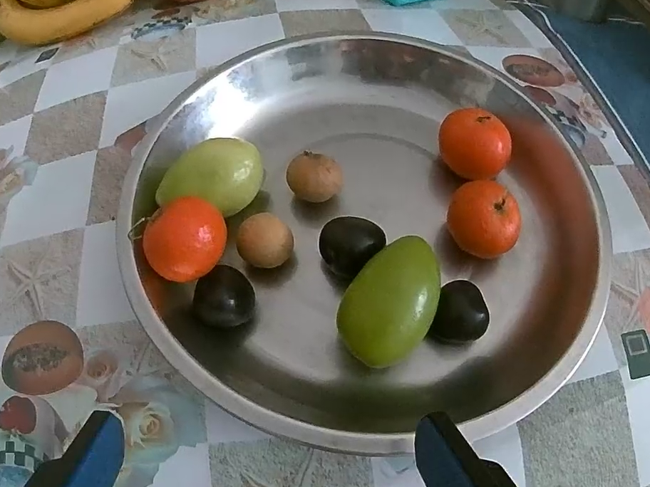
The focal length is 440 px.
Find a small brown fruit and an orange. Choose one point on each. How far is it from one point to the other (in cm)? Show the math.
Small brown fruit: at (266, 243), depth ≈ 19.0 cm
Orange: at (182, 243), depth ≈ 17.1 cm
Offset across the image ≈ 3.3 cm
Depth offset = 19.0 − 17.1 = 1.9 cm
Straight-line distance = √(offset across the image² + depth offset²) = √(3.3² + 1.9²) = 3.8 cm
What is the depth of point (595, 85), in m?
0.238
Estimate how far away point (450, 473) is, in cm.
8.9
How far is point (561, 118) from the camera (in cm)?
22.5
